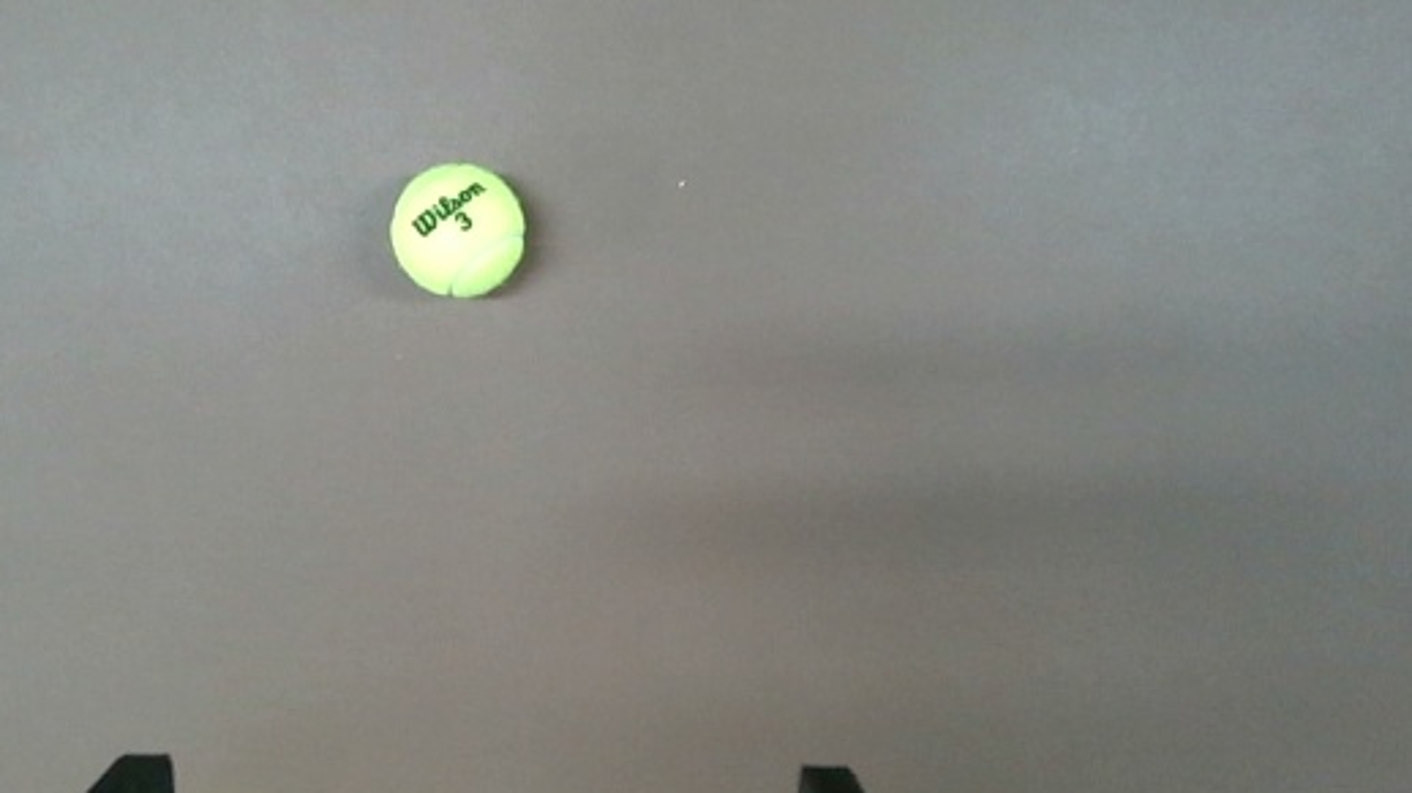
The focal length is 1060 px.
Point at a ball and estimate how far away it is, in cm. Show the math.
Pixel: (456, 230)
Endpoints: (391, 230), (524, 230)
Size in pixels = 524 - 391 = 133 px
Actual size ≈ 6.8 cm
Depth = focal length · actual size / size in pixels = 1060 · 6.8 / 133 = 54.2 cm
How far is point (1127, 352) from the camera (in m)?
0.59
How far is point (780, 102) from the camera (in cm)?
57.2
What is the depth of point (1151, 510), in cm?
60.5
